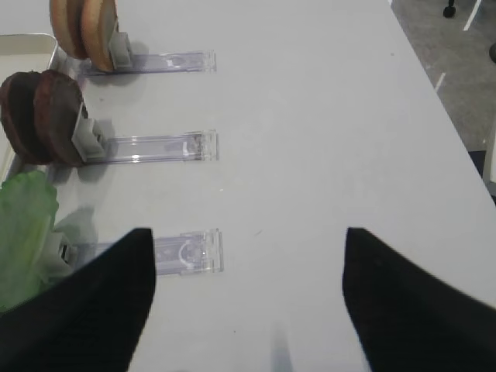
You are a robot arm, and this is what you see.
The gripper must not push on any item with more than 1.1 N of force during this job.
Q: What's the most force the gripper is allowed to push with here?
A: 1.1 N
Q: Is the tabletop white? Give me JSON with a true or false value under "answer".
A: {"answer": true}
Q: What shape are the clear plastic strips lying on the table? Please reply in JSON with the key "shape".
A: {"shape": "rectangular"}
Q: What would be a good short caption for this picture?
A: Pretend sandwich ingredients on a white table
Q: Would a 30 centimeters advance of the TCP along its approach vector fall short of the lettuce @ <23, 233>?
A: nope
